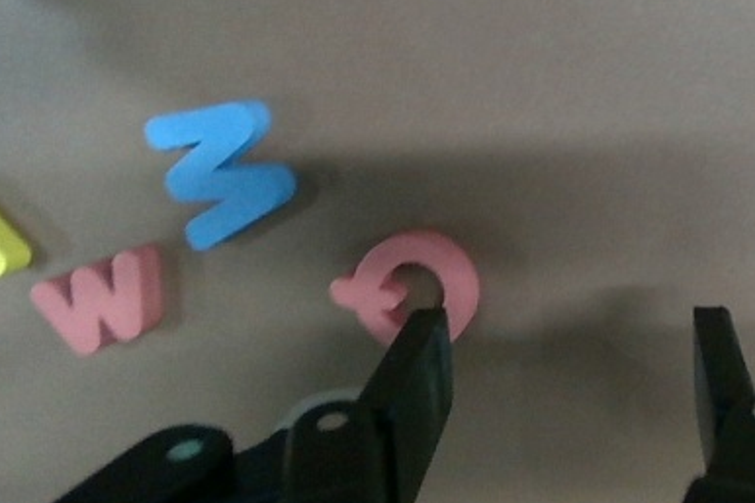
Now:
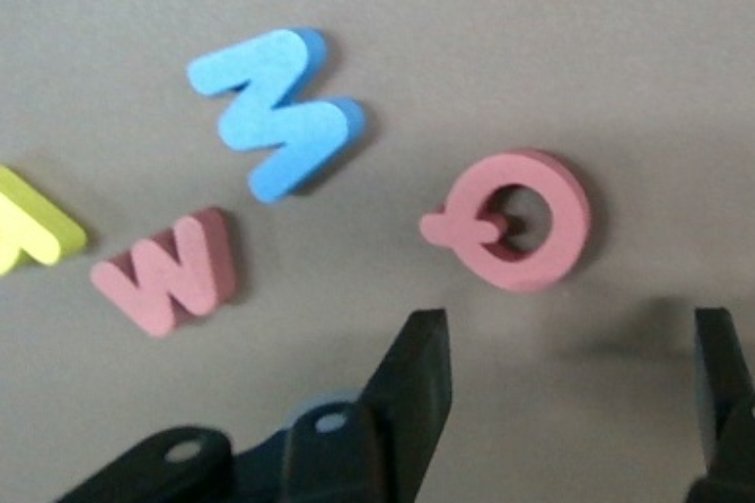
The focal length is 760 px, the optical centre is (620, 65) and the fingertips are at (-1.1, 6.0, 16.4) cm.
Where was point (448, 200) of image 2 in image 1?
[358, 268]
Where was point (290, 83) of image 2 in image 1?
[235, 149]
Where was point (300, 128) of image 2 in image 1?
[237, 189]
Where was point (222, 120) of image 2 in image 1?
[169, 172]
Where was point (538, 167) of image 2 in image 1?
[437, 250]
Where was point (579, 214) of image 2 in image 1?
[471, 284]
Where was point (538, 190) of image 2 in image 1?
[434, 269]
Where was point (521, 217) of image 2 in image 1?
[420, 287]
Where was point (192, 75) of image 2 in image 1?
[149, 130]
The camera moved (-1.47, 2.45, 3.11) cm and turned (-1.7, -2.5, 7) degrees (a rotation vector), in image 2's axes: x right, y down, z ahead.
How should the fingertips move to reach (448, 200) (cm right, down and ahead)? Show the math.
Same point in image 1: (358, 268)
Lens distortion: small
Without the rotation = (358, 268) rotated by (1.7, 2.5, -7) degrees = (421, 269)
Disparity in y = 269 - 200 = 69 px
Pixels from centre = 269 - 65 = 204 px
Depth = (focal length * move down - pixels from centre * move ahead) / disparity = (760 * 2.45 - 204 * 3.11) / 69 = (1862 - 634.44) / 69 = 1227.56 / 69 = 17.8 cm
Right of the camera = (x - centre x) * depth / focal length = (448 - 620) * 17.8 / 760 = -4.0 cm
Down from the camera = (y - centre y) * depth / focal length = (200 - 65) * 17.8 / 760 = 3.2 cm
Offset = (right, down, depth) - fingertips = (-4.0, 3.2, 17.8) - (-1.1, 6.0, 16.4) = (-2.9, -2.8, 1.4) cm
Would the fingertips close on that exact spot? no
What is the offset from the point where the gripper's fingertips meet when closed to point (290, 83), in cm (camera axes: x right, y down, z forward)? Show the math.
Same point in image 1: (235, 149)
Lens distortion: small
Without the rotation = (235, 149) rotated by (1.7, 2.5, -7) degrees = (288, 168)
Disparity in y = 168 - 83 = 85 px
Pixels from centre = 168 - 65 = 103 px
Depth = (focal length * move down - pixels from centre * move ahead) / disparity = (760 * 2.45 - 103 * 3.11) / 85 = (1862 - 320.33) / 85 = 1541.67 / 85 = 18.1 cm
Right of the camera = (x - centre x) * depth / focal length = (290 - 620) * 18.1 / 760 = -7.9 cm
Down from the camera = (y - centre y) * depth / focal length = (83 - 65) * 18.1 / 760 = 0.4 cm
Offset = (right, down, depth) - fingertips = (-7.9, 0.4, 18.1) - (-1.1, 6.0, 16.4) = (-6.8, -5.6, 1.7) cm
Would the fingertips close on that exact spot? no
